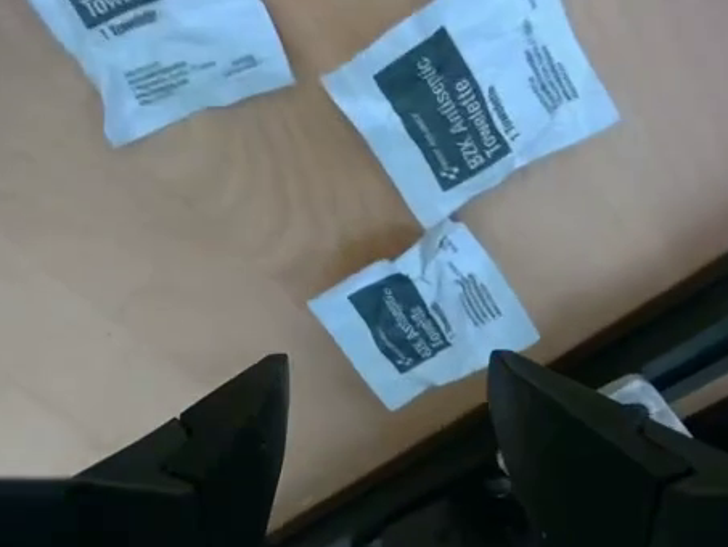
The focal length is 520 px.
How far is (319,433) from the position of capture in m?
0.185

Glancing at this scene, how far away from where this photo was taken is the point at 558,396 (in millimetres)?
82

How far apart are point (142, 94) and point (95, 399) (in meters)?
0.107

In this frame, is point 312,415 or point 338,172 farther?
point 312,415

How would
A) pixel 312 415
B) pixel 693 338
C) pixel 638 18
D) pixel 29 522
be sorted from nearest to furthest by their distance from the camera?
pixel 29 522 < pixel 638 18 < pixel 693 338 < pixel 312 415

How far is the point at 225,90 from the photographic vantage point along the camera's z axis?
128mm

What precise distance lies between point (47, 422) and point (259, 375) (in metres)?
0.135

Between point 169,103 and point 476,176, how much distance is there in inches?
3.24

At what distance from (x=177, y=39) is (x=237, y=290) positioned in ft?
0.232

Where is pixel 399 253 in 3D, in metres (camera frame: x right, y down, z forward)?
(0.010, -0.006, 0.154)

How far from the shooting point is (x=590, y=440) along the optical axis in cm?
7.1

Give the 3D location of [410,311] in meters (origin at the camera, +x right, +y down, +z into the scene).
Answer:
(0.014, 0.011, 0.157)

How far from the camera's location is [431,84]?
131 mm

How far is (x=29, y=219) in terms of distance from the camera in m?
0.143

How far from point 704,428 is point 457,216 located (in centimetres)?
11.0

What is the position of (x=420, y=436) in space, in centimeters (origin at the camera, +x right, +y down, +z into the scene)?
(2.0, 5.9, 18.8)

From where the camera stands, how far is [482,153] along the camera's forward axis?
0.139m

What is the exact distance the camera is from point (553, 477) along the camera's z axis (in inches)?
3.17

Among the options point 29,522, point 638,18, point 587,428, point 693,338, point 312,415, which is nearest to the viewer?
point 29,522

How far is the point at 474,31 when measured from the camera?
0.414ft

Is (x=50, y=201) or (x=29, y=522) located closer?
(x=29, y=522)

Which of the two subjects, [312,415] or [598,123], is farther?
[312,415]

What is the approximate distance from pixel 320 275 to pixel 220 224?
3.3 cm
